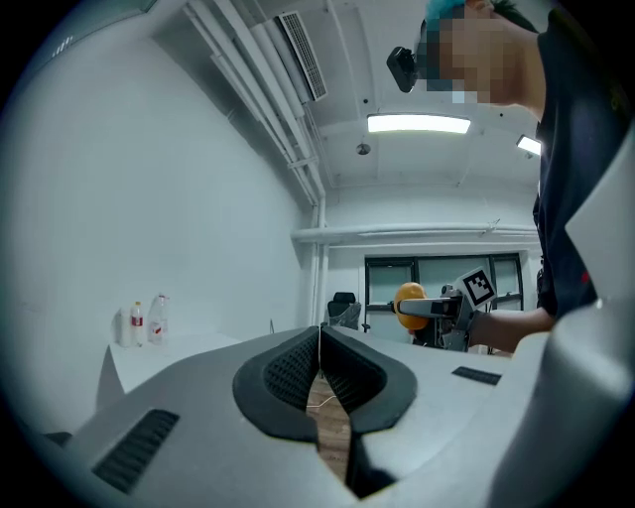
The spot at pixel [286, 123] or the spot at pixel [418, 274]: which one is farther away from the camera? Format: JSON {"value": "spot at pixel [418, 274]"}
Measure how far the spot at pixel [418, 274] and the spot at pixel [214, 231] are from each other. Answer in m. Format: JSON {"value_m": 2.95}
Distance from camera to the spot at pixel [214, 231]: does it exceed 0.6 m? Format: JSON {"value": true}
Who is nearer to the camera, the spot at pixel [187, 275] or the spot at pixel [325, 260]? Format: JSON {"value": "spot at pixel [187, 275]"}
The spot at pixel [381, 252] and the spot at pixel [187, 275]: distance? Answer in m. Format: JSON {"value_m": 2.54}
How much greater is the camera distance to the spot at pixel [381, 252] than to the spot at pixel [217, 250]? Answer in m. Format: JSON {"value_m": 1.29}
